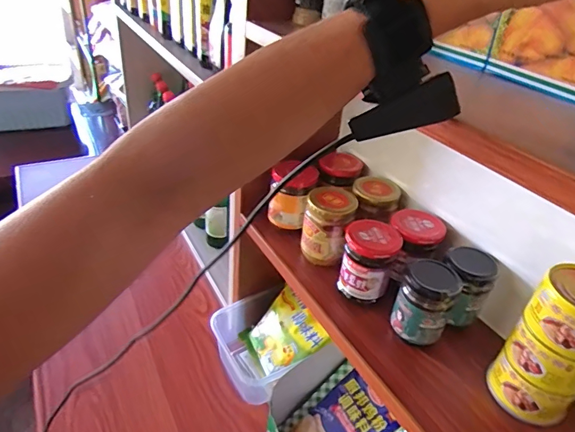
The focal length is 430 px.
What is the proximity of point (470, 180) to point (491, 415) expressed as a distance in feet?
0.887

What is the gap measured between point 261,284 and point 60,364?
1.223 feet

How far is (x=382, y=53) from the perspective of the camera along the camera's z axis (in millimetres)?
245

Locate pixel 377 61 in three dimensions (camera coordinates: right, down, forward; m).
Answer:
(0.052, -0.090, 0.248)

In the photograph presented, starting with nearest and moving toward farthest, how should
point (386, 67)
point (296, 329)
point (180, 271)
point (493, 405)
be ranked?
point (386, 67)
point (493, 405)
point (296, 329)
point (180, 271)

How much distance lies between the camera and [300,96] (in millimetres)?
233

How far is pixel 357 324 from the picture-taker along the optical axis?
0.516 m

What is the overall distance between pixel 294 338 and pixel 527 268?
1.226 ft

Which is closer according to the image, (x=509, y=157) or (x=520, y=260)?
(x=509, y=157)

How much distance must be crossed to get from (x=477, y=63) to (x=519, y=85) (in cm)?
4.6

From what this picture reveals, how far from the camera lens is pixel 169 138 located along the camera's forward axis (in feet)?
0.742

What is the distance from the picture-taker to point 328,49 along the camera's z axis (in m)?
0.234

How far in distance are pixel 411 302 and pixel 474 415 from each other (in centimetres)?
12.1

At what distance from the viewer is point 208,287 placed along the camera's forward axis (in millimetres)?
935

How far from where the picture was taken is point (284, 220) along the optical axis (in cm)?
60.7

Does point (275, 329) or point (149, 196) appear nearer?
point (149, 196)

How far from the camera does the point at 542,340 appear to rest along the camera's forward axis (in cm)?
37.3

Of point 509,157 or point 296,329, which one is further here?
point 296,329

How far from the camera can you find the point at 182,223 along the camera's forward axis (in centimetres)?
24.9

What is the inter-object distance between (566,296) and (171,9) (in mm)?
790

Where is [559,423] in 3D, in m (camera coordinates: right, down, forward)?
(0.263, 0.201, 0.413)

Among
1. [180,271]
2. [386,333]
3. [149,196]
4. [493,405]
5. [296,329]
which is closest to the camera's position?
[149,196]

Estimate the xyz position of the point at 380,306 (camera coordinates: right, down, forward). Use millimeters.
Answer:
(113, 109, 515)
